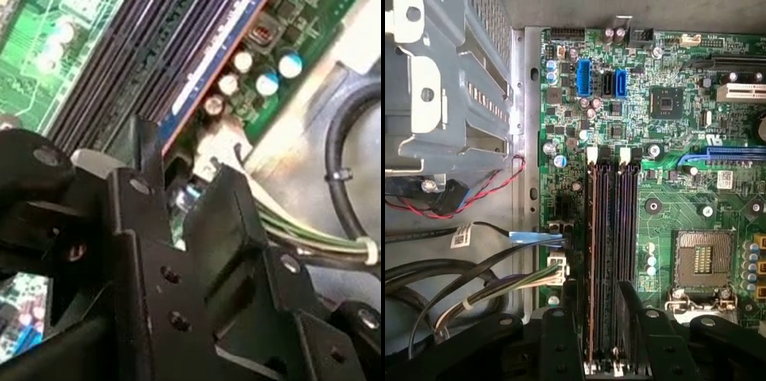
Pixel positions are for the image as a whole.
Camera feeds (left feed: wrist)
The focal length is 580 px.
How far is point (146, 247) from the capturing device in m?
0.094

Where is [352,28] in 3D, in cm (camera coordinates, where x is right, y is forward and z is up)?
(5.7, 21.1, 5.8)

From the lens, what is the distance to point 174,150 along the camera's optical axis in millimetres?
210

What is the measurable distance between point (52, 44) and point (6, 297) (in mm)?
114

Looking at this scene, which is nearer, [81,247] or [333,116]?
[81,247]

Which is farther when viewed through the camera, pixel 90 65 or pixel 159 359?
pixel 90 65

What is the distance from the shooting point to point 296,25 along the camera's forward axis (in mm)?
202

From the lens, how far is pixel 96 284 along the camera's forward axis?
0.348 ft

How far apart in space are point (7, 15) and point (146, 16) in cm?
4.7

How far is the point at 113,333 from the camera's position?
83 mm

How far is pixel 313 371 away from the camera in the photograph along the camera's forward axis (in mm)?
87

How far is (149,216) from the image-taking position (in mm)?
106

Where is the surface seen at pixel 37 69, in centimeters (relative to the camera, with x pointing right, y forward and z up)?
(-5.5, 20.4, 4.3)

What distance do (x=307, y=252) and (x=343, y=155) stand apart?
71 millimetres

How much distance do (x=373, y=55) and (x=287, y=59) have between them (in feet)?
0.118

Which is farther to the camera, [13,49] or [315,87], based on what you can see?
[315,87]

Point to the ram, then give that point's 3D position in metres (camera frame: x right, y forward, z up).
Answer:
[227,37], at (0.011, 0.175, 0.046)

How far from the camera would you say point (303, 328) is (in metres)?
0.096
